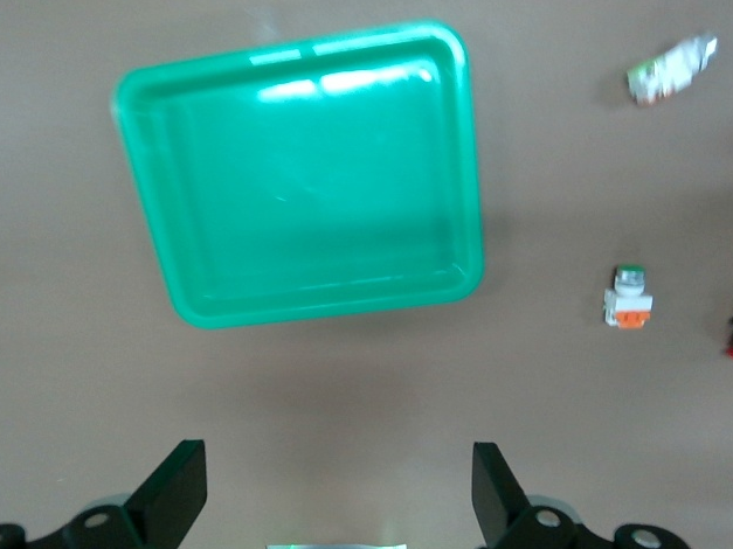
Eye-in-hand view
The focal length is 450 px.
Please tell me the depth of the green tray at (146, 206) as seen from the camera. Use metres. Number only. 0.455
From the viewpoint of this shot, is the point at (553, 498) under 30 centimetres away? no
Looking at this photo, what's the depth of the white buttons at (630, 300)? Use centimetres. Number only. 46.7
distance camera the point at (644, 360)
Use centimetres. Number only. 51.2
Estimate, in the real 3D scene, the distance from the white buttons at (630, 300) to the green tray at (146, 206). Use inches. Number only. 19.9
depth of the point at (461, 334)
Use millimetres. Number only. 514
